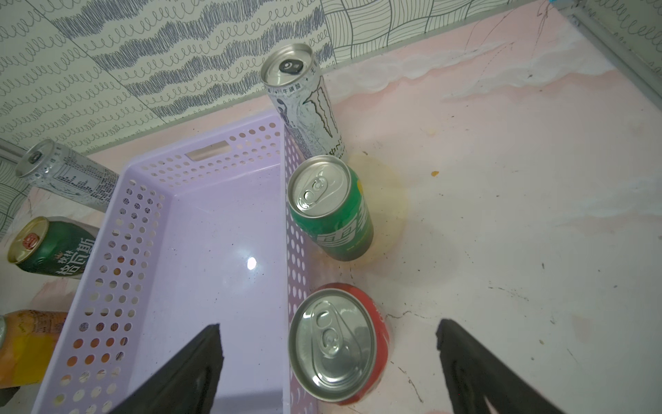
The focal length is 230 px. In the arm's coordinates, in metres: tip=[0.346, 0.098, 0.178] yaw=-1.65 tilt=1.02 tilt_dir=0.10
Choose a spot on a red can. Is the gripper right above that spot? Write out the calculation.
Red can: at (336, 344)
Spot straight below the gripper: (352, 339)
Offset right in the picture: about -0.009 m
Offset up in the picture: about -0.003 m
Picture right, in the arm's axes = (cos(yaw), sin(yaw)) = (cos(-1.65), sin(-1.65)) = (-0.079, -0.997)
Picture up, in the arm's axes = (-sin(yaw), cos(yaw)) = (0.997, -0.079)
Move = offset right * picture right + offset up * picture up = -0.009 * (-0.079, -0.997) + (-0.003) * (0.997, -0.079) = (-0.002, 0.009) m
New position = tip + move = (0.346, 0.098) + (-0.002, 0.009) = (0.344, 0.107) m
Length of the move = sqrt((-0.002)^2 + 0.009^2) = 0.009 m
Lined up (within 0.02 m)? 0.009 < 0.02, so yes
